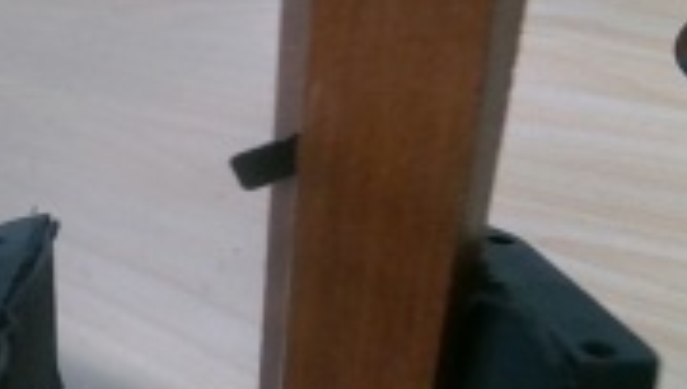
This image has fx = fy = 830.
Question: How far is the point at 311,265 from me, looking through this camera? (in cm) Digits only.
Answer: 7.6

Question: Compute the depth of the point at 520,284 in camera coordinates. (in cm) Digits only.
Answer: 8.5

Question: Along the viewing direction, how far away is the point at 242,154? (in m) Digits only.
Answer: 0.076

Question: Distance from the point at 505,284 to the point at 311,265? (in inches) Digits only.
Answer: 0.8

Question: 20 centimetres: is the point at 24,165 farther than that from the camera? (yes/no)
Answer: No.

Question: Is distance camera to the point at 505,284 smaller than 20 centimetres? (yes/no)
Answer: Yes.

